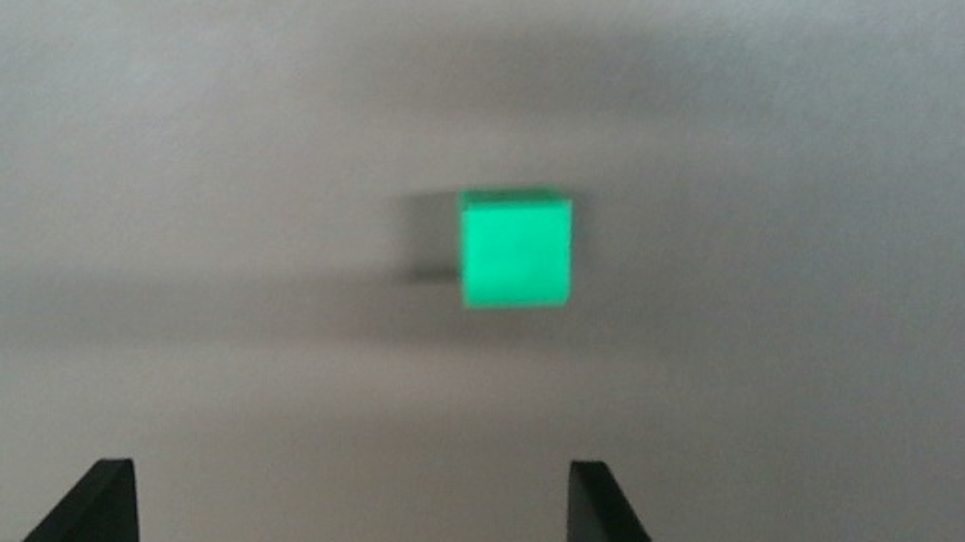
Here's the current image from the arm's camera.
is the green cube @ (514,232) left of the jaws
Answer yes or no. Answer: no
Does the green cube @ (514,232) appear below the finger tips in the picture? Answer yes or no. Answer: no
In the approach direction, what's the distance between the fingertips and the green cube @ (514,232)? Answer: about 3.5 in
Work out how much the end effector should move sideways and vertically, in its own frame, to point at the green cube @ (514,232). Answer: right 1.9 in; up 2.1 in
